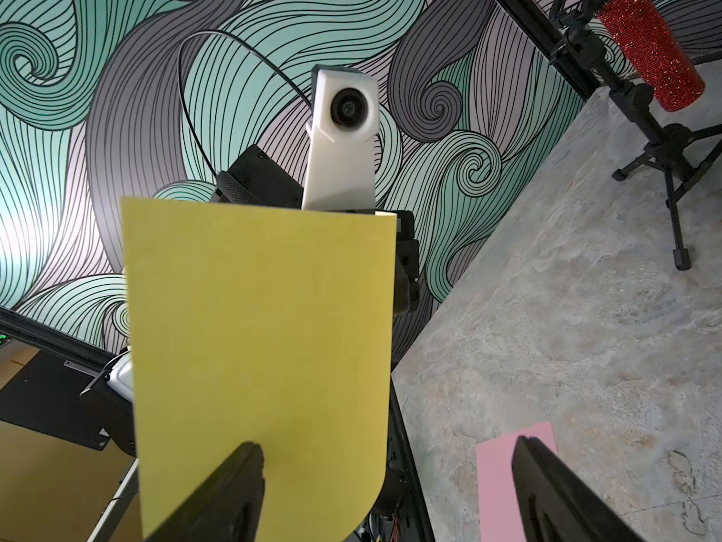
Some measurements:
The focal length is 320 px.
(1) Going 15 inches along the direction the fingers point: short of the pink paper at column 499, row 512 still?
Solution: no
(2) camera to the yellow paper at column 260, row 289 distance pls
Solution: 3.7 inches
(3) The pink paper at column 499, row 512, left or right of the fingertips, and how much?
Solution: right: 5.4 inches
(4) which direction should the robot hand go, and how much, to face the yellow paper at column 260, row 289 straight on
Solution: left: 1.4 inches; up: 1.6 inches
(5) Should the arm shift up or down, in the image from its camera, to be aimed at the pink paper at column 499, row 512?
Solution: down
